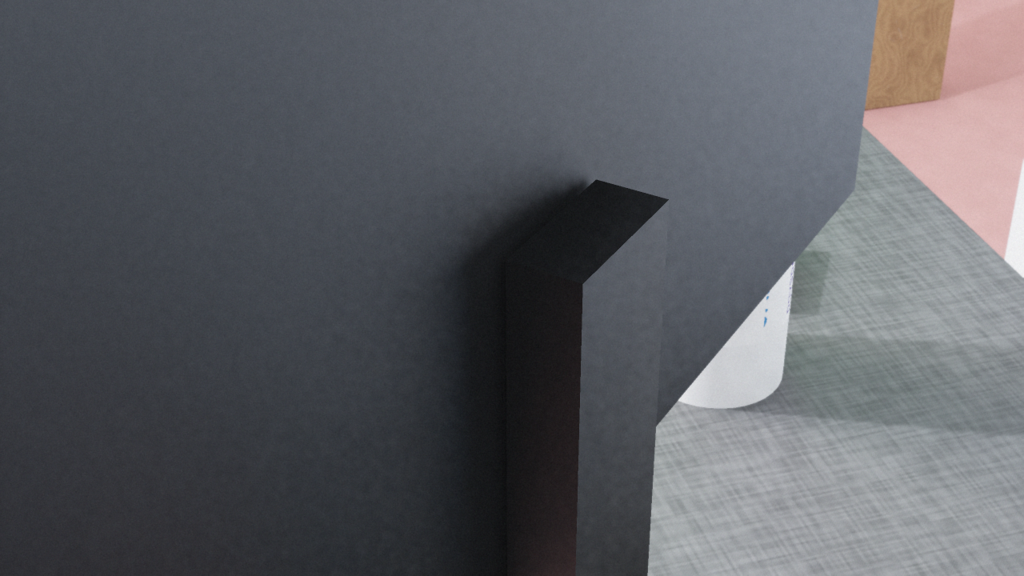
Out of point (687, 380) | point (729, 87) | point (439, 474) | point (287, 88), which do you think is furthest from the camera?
point (687, 380)

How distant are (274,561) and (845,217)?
70.3 cm

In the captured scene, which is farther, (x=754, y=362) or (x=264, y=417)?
(x=754, y=362)

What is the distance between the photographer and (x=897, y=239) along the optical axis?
1017 mm

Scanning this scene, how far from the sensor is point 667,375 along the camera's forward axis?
0.617 m

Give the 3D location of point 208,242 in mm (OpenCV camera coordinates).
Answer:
(-64, -9, 343)

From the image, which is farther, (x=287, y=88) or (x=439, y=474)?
(x=439, y=474)

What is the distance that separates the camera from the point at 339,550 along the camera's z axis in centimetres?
43.0

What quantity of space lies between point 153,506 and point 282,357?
4.8 cm

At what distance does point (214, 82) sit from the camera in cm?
32.9

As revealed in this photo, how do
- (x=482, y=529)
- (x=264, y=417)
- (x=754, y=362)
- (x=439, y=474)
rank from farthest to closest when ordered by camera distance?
1. (x=754, y=362)
2. (x=482, y=529)
3. (x=439, y=474)
4. (x=264, y=417)

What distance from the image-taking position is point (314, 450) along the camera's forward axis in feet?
1.326

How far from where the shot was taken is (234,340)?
0.361 meters

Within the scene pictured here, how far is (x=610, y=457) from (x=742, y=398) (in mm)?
370

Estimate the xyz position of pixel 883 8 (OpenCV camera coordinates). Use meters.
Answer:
(0.568, -0.428, 2.497)

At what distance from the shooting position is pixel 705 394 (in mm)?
867

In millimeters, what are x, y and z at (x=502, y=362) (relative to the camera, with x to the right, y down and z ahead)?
(-3, 22, 485)

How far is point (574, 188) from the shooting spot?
497mm

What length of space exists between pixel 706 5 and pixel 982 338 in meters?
0.446

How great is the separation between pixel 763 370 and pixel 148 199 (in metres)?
0.585

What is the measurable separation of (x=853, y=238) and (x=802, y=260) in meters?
0.044

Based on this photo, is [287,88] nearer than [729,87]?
Yes

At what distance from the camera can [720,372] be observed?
85.8 centimetres
